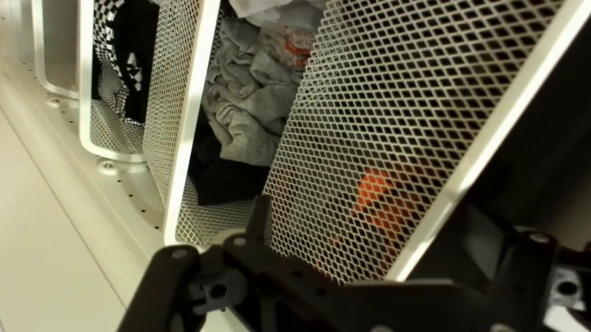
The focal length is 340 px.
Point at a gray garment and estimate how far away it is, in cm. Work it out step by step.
Location: (251, 84)
Edge pixels: (230, 159), (262, 46)
Size in pixels = √((262 - 230)² + (159 - 46)²) = 117 px
Real size ≈ 12.6 cm
Depth = focal length · real size / size in pixels = 340 · 12.6 / 117 = 36.6 cm
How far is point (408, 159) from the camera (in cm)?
16.9
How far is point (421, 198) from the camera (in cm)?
16.4
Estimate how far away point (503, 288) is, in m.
0.084
